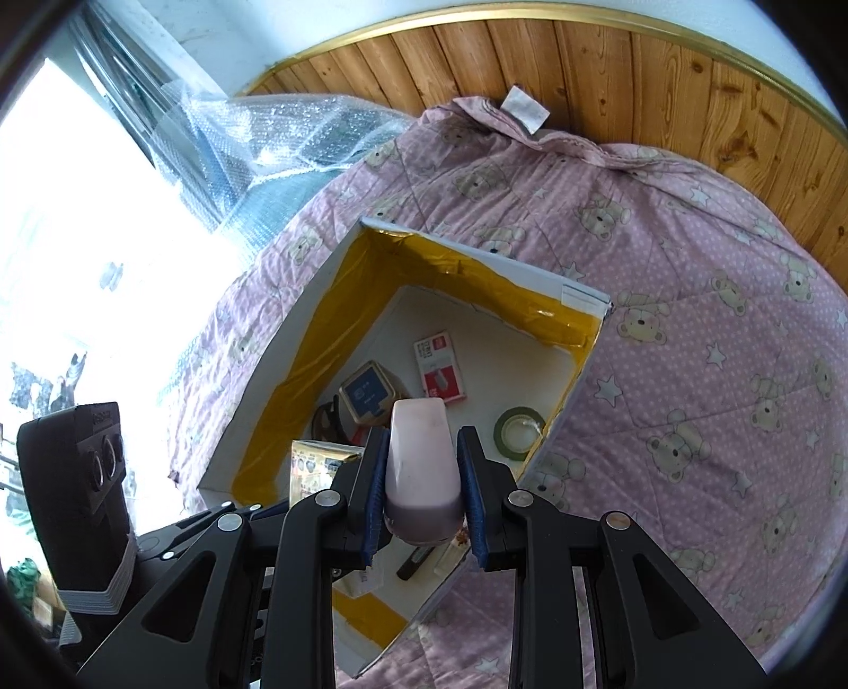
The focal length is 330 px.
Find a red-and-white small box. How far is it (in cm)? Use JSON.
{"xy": [434, 352], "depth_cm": 32.0}
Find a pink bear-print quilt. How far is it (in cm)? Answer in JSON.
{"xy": [699, 357], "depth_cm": 23.2}
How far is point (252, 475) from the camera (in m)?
0.293
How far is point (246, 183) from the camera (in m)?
0.726
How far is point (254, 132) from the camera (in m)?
0.569
